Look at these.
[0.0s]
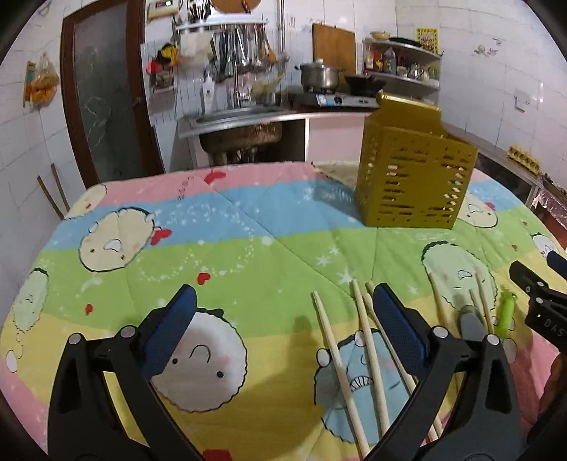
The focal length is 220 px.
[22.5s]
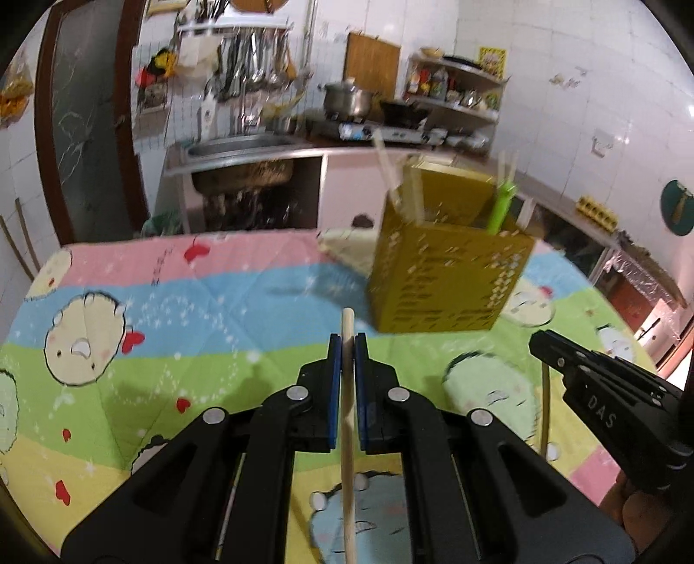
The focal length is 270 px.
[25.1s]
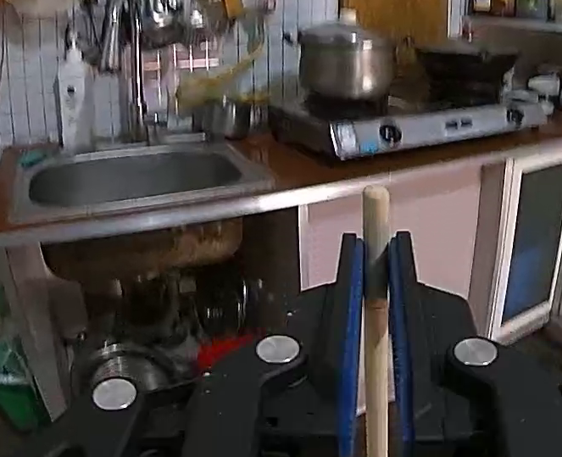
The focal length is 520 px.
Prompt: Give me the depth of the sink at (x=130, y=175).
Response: about 108.6 cm

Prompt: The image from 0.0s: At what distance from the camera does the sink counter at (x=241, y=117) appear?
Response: about 93.9 cm

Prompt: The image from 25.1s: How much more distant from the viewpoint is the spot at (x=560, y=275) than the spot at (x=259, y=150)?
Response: about 27.2 cm

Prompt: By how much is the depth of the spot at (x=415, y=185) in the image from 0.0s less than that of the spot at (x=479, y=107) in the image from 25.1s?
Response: 102.1 cm

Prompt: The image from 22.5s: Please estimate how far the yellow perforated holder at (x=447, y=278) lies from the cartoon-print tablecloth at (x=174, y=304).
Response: about 29.3 cm

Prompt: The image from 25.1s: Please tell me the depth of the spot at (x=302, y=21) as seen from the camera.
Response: about 147.1 cm

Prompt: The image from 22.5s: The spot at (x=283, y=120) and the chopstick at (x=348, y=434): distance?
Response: about 147.5 cm

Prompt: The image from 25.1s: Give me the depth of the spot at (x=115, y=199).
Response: about 96.3 cm

